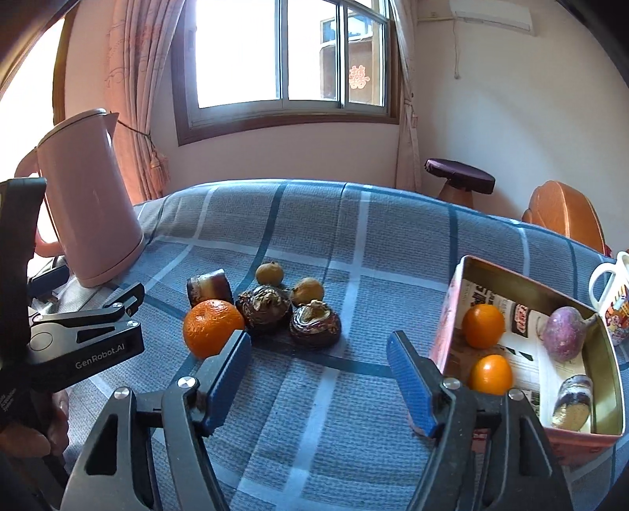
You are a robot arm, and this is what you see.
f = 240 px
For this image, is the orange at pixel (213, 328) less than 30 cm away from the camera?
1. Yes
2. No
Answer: 1
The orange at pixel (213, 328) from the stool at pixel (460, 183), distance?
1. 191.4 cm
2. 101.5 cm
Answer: 1
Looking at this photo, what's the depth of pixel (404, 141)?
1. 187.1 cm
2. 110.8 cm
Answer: 1
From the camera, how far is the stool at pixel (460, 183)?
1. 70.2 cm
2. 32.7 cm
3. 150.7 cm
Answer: 3
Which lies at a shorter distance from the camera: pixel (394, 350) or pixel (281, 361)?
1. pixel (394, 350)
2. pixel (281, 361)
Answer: 1
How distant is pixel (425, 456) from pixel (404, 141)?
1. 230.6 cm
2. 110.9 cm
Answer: 1
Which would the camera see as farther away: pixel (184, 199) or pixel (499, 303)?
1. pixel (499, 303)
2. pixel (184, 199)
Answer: 2
